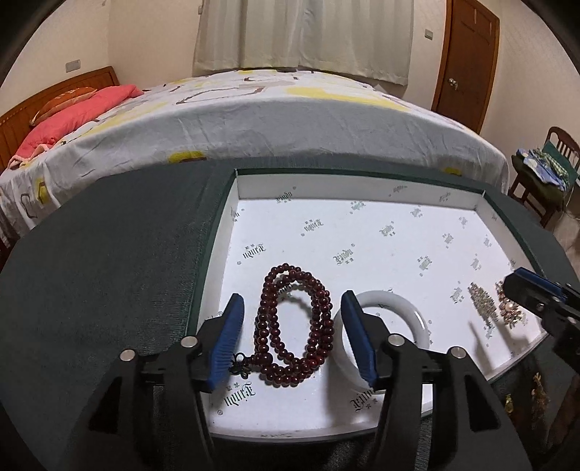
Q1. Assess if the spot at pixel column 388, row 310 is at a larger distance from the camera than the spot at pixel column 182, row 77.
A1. nope

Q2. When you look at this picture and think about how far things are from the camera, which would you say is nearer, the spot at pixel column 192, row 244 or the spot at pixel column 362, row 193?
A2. the spot at pixel column 192, row 244

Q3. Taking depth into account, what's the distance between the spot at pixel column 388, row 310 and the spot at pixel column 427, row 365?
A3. 8.3 centimeters

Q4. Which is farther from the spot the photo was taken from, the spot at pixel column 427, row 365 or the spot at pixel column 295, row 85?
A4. the spot at pixel column 295, row 85

